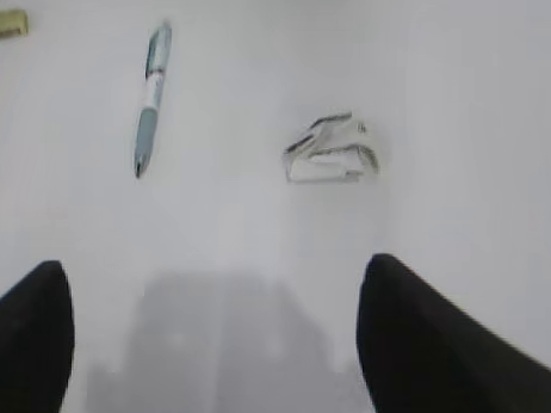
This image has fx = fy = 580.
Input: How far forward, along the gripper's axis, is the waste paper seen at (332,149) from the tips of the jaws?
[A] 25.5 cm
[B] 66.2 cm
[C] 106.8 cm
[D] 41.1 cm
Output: A
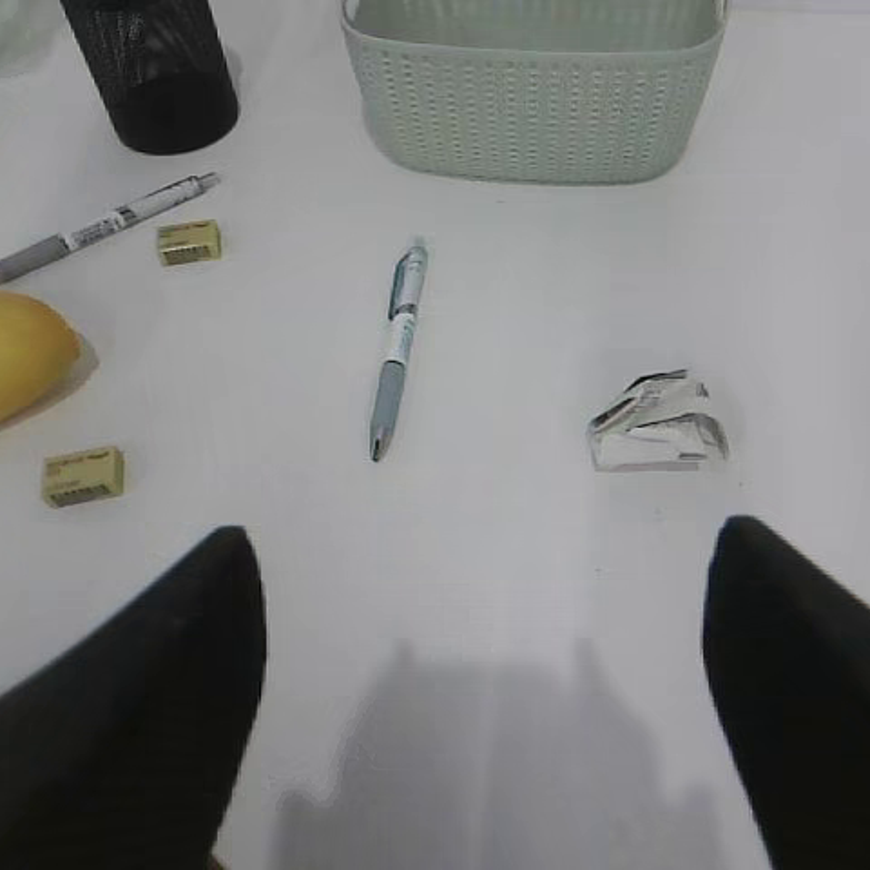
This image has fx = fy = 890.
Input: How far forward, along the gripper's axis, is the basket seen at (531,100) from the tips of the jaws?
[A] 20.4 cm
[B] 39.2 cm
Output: B
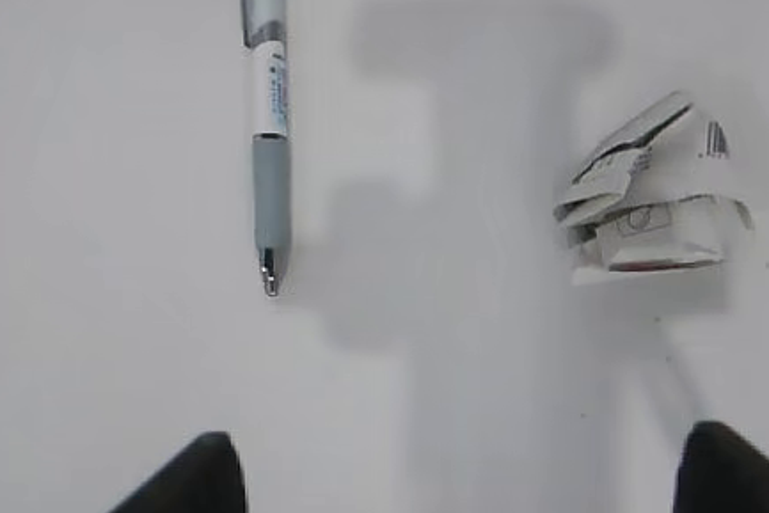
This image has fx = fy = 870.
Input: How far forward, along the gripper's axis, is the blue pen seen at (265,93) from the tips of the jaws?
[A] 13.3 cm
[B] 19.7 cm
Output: B
